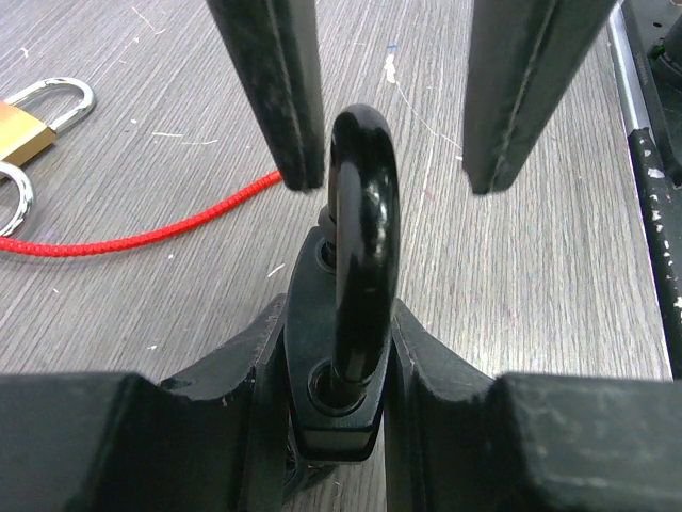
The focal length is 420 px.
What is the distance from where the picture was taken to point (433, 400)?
6.5 centimetres

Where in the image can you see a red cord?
(141, 239)

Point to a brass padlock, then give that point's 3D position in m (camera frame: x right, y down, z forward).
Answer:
(27, 123), at (-0.169, -0.072, 0.222)

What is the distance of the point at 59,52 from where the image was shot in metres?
0.281

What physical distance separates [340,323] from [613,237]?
0.649 ft

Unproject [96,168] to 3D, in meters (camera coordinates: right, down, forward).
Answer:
(-0.134, -0.049, 0.226)

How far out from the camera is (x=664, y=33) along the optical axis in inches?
11.64

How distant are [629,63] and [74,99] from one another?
14.62 inches

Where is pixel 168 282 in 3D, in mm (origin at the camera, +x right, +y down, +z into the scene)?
(-79, 11, 190)

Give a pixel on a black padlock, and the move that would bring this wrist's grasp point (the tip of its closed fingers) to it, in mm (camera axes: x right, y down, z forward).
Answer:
[339,368], offset (2, 4, -69)

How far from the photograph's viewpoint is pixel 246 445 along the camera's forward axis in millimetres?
76

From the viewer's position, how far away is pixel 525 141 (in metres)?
0.063

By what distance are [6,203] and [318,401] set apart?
21.1 cm

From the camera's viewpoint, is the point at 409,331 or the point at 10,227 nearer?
the point at 409,331

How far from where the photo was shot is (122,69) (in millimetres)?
273

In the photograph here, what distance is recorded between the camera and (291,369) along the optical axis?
9.8cm

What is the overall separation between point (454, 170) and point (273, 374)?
0.172m

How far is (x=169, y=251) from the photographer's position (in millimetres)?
199

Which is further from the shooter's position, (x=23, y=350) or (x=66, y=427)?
(x=23, y=350)

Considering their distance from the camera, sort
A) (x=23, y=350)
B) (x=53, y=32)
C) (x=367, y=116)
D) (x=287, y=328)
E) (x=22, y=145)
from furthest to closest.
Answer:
(x=53, y=32) > (x=22, y=145) > (x=23, y=350) > (x=287, y=328) > (x=367, y=116)
